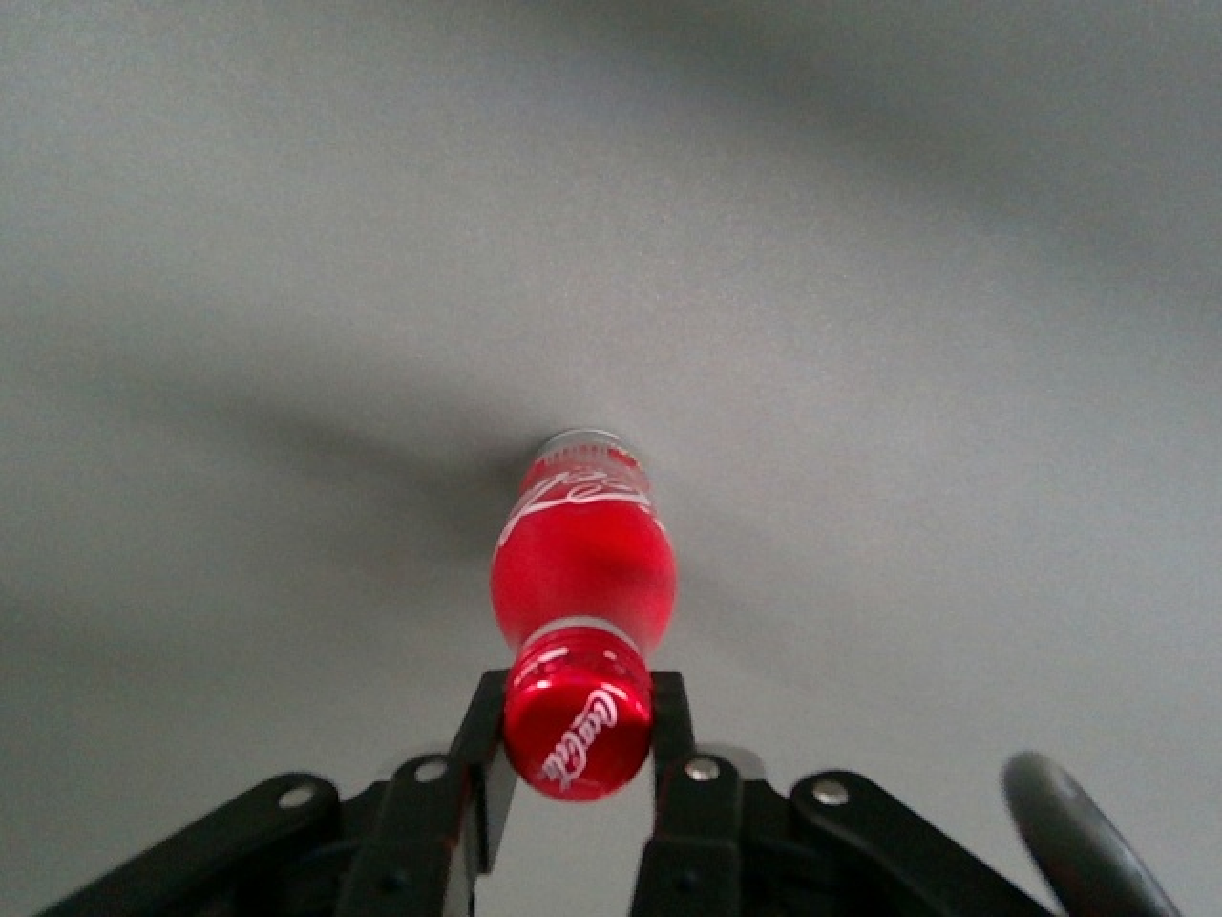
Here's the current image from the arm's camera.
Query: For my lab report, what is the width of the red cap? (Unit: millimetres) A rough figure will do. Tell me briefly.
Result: Around 25 millimeters, I'd say.
